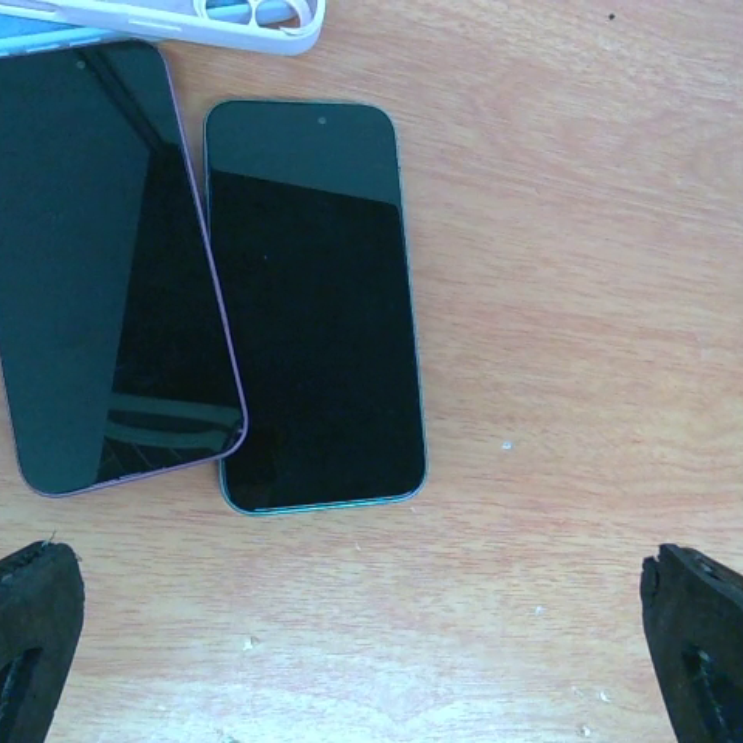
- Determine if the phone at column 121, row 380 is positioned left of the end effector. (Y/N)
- Y.
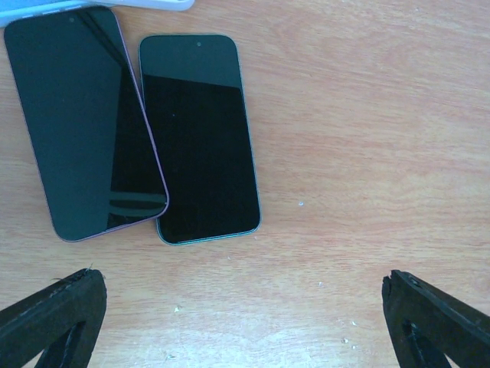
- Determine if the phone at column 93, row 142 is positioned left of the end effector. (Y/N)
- Y.
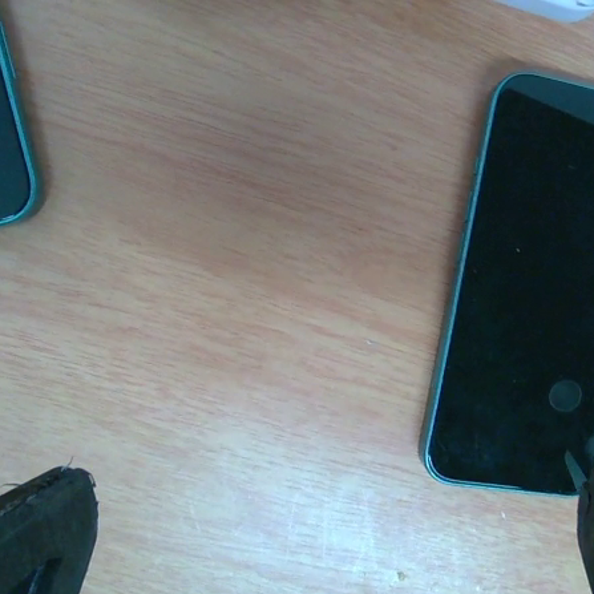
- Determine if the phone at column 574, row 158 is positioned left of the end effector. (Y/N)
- N.
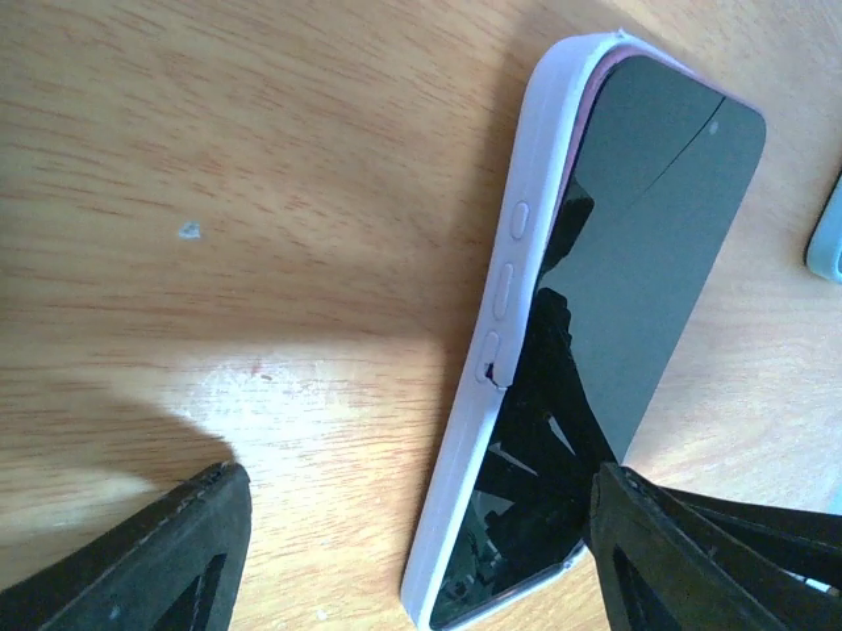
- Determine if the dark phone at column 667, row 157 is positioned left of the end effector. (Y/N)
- N.
